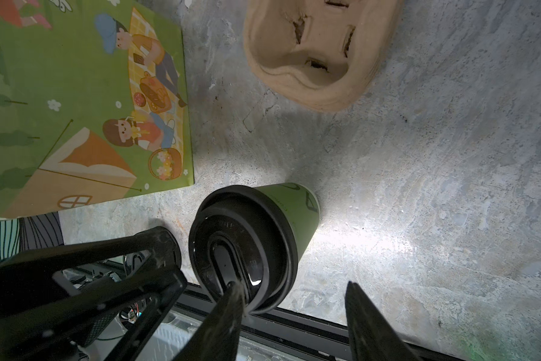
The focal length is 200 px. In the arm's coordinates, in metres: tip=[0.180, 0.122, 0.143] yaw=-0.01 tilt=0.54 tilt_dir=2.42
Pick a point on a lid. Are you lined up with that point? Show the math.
Lid: pixel (235, 240)
Where the gripper would land: (344, 213)
Gap right in the image ≈ -0.049 m
Gap up in the image ≈ 0.009 m (measured parallel to the ground, though from here the point appears below the landing spot)
Image right, in the arm's axes = (cos(yaw), sin(yaw)) = (cos(-0.01), sin(-0.01)) = (1.000, -0.010)
Image up, in the arm's axes = (-sin(yaw), cos(yaw)) = (0.010, 1.000)
Move = gap right × image right + gap up × image up = -0.049 × (1.000, -0.010) + 0.009 × (0.010, 1.000) = (-0.049, 0.009) m
Target = tip + move = (0.180, 0.122) + (-0.049, 0.009) = (0.131, 0.131) m
Distance to move = √((-0.049)² + 0.009²) = 0.050 m
Lined up (within 0.02 m)? 0.050 ≥ 0.02, so no
